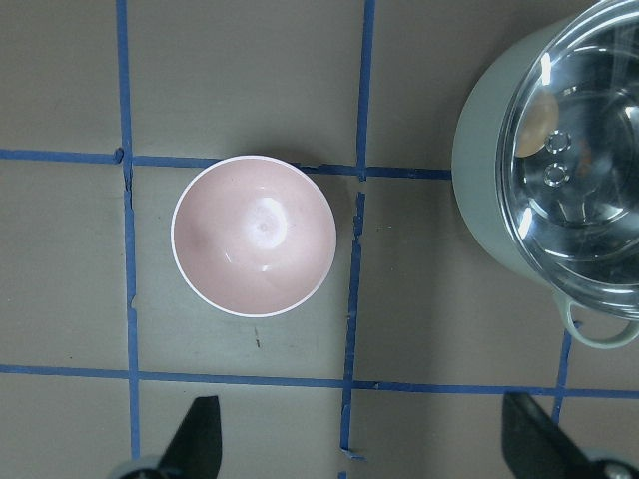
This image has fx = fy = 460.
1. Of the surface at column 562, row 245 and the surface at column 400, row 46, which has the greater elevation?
surface at column 562, row 245
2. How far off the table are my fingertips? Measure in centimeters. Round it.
33
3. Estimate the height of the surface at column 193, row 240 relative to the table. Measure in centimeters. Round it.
4
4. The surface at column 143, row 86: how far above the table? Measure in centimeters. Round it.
0
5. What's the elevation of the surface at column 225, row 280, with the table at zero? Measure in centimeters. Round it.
4
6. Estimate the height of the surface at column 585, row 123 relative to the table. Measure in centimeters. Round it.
4
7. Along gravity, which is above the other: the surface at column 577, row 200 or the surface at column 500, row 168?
surface at column 500, row 168
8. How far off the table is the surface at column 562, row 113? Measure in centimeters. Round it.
4
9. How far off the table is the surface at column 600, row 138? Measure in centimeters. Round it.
4
